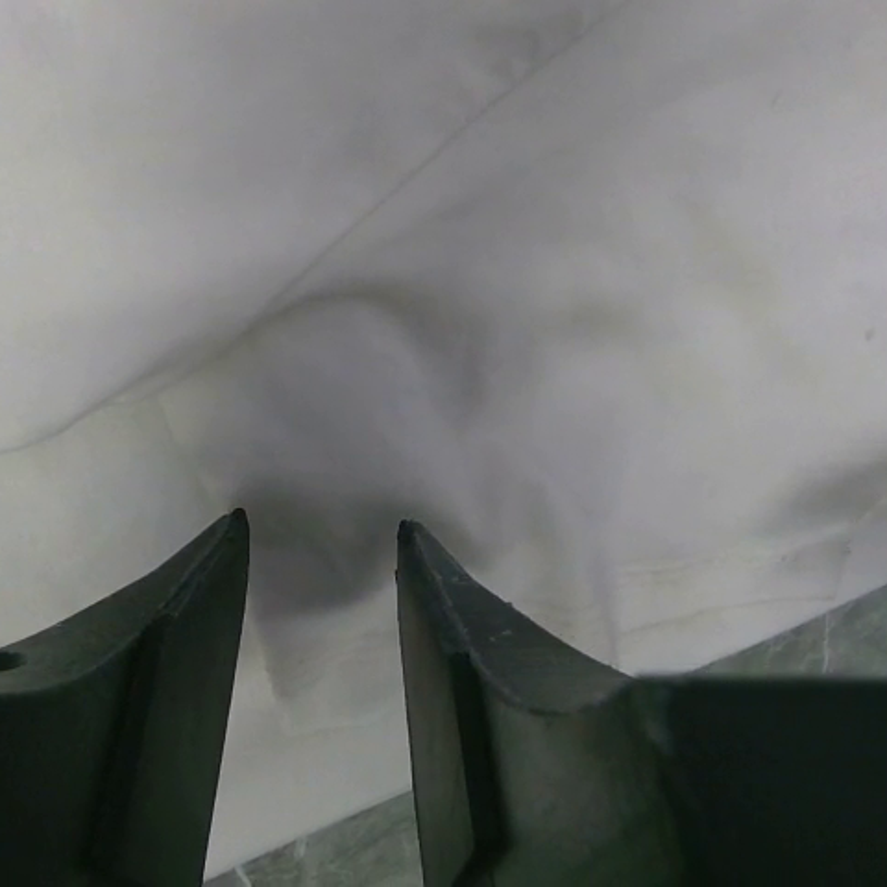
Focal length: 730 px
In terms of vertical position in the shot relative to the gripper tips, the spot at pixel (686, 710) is further down.
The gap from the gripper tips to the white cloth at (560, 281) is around 0.078 metres.
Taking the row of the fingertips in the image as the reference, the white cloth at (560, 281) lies above it.
